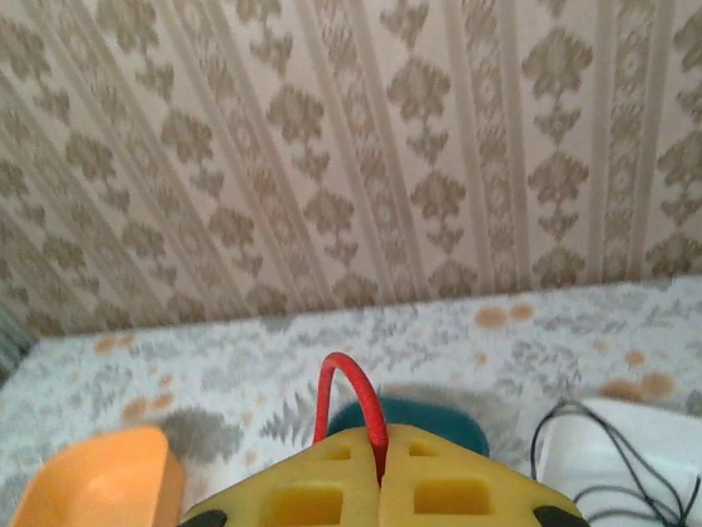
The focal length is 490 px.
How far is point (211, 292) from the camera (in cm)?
75.4
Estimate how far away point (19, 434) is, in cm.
68.7
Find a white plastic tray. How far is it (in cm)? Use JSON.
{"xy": [684, 446], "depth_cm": 43.4}
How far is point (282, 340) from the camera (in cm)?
70.8
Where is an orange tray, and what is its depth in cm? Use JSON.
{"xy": [100, 507], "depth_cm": 56.0}
